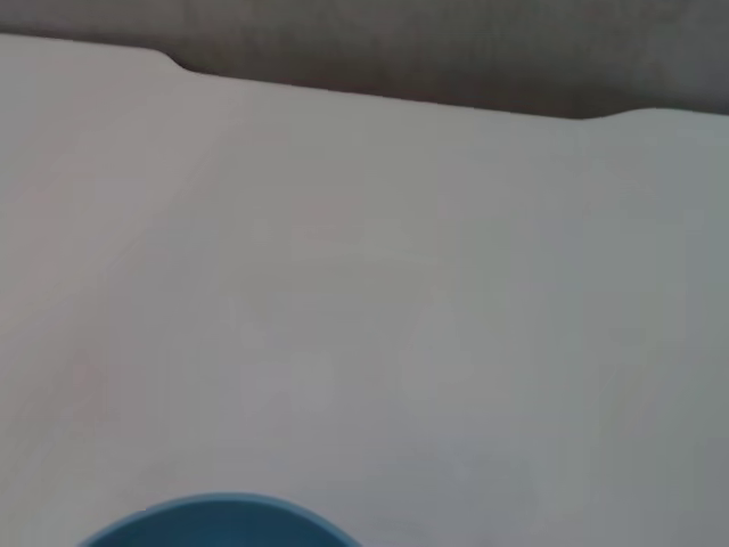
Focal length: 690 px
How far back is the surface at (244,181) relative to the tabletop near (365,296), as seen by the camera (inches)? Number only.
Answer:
2.9
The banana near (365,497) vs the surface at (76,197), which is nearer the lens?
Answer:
not visible
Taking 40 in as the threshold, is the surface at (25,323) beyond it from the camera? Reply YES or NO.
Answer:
NO
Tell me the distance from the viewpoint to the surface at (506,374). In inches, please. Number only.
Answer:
14.2
